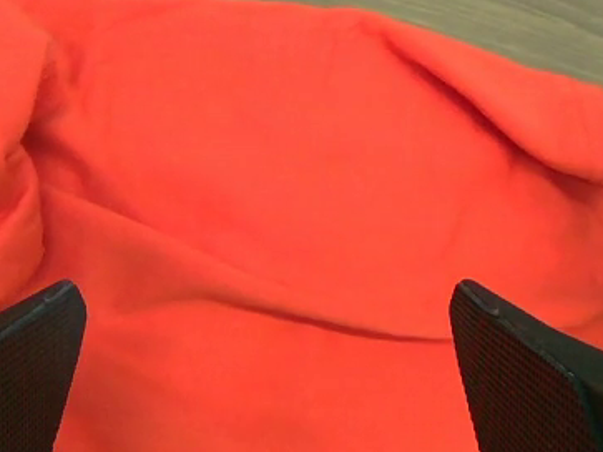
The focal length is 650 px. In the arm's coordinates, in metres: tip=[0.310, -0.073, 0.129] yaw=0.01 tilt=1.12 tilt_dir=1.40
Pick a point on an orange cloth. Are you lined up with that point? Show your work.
Orange cloth: at (264, 183)
Where the gripper would land if lowered straight down: (175, 322)
Offset right in the picture ≈ 0.036 m
Offset up in the picture ≈ 0.058 m
Picture right, in the arm's axes = (cos(yaw), sin(yaw)) = (cos(0.01), sin(0.01)) = (1.000, 0.010)
Picture up, in the arm's axes = (-sin(yaw), cos(yaw)) = (-0.010, 1.000)
Move = offset right × picture right + offset up × picture up = 0.036 × (1.000, 0.010) + 0.058 × (-0.010, 1.000) = (0.035, 0.058) m
New position = tip + move = (0.310, -0.073) + (0.035, 0.058) = (0.345, -0.015) m
Length of the move = √(0.035² + 0.058²) = 0.068 m
Lined up (within 0.02 m)? 0.068 ≥ 0.02, so no
